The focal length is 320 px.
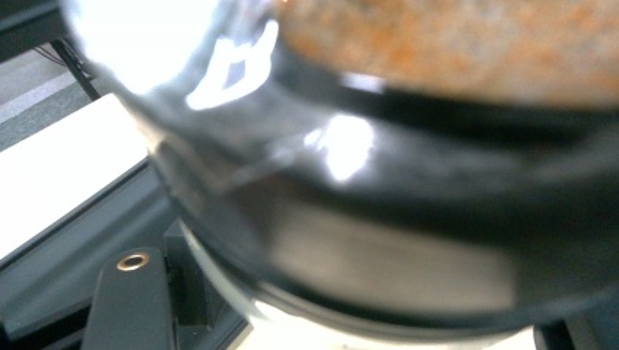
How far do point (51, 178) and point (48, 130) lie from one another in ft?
0.255

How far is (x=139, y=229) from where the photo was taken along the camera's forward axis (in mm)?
304

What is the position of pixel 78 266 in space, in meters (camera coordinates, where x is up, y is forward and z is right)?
(-0.082, 0.283, -0.209)

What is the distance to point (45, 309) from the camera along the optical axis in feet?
0.855

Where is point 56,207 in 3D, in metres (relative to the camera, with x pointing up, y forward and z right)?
(-0.033, 0.322, -0.260)

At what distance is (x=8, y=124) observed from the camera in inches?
52.23

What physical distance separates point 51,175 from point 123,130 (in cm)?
8.7

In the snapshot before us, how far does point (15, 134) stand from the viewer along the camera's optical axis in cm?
129.8

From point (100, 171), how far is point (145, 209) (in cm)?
8.3

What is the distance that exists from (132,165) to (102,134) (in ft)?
0.222

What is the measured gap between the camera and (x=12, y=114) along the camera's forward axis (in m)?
1.362

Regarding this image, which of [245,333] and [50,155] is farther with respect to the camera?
[50,155]

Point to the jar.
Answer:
(394, 168)

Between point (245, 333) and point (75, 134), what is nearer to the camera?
point (245, 333)

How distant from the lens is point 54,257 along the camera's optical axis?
0.948 feet

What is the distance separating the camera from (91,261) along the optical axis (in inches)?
11.22

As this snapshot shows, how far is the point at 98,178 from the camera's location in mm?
342
